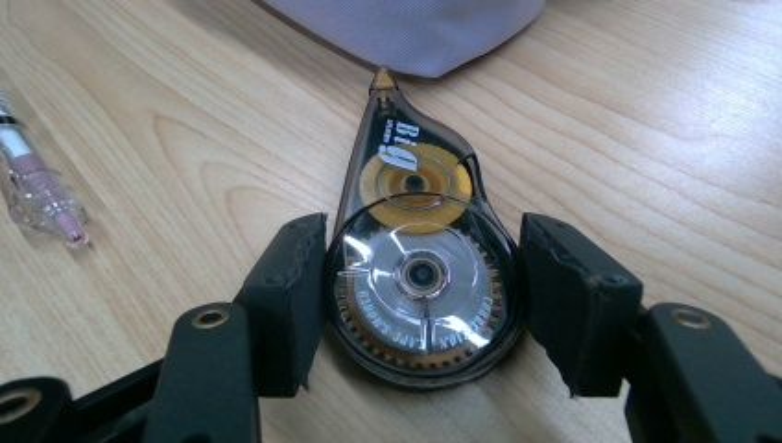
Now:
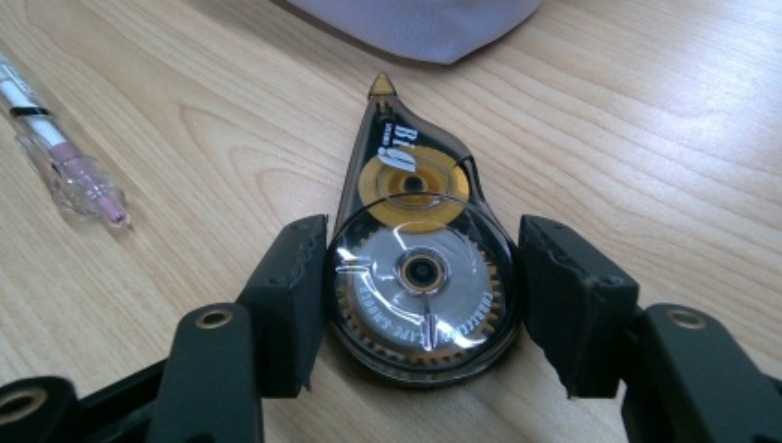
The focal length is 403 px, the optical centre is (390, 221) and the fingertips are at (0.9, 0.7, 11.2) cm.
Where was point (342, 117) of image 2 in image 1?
[320, 132]
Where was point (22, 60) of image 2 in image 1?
out of view
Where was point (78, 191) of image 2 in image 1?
[35, 206]
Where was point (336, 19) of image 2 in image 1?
[319, 27]
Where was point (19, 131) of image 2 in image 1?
out of view
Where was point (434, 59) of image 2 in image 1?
[420, 73]
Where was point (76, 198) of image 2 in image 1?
[33, 214]
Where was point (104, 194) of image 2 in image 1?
[63, 211]
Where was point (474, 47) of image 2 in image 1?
[464, 59]
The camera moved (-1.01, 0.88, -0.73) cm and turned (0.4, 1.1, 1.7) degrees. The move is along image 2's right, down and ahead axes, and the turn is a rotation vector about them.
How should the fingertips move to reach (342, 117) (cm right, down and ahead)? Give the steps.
Same point in image 1: (320, 132)
Lens distortion: small
Without the rotation = (320, 132) rotated by (-0.4, -1.1, -1.7) degrees = (310, 137)
Shift in x = 310 - 342 = -32 px
Pixels from centre = 310 - 390 = -80 px
Depth = (focal length * move right - pixels from centre * move ahead) / shift = (403 * (-1.01) - (-80) * (-0.73)) / (-32) = (-407.03 - 58.4) / (-32) = -465.43 / (-32) = 14.5 cm
Right of the camera = (x - centre x) * depth / focal length = (342 - 390) * 14.5 / 403 = -1.7 cm
Down from the camera = (y - centre y) * depth / focal length = (117 - 221) * 14.5 / 403 = -3.7 cm
Offset = (right, down, depth) - fingertips = (-1.7, -3.7, 14.5) - (0.9, 0.7, 11.2) = (-2.6, -4.4, 3.3) cm
Between the fingers? no
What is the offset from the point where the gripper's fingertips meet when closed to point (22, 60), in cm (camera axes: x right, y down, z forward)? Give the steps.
Same point in image 1: out of view, so can't triangulate
Depth by eye ~ 16.4 cm
Right of the camera = (x - centre x) * depth / focal length = (22 - 390) * 16.4 / 403 = -15.0 cm
Down from the camera = (y - centre y) * depth / focal length = (60 - 221) * 16.4 / 403 = -6.6 cm
Offset = (right, down, depth) - fingertips = (-15.0, -6.6, 16.4) - (0.9, 0.7, 11.2) = (-15.9, -7.3, 5.2) cm
Between the fingers? no
